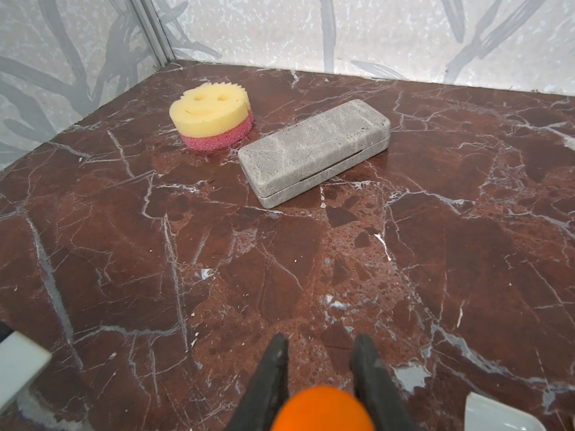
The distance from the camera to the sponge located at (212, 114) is 34.3 cm.
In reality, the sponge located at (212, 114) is 9.2 cm wide.
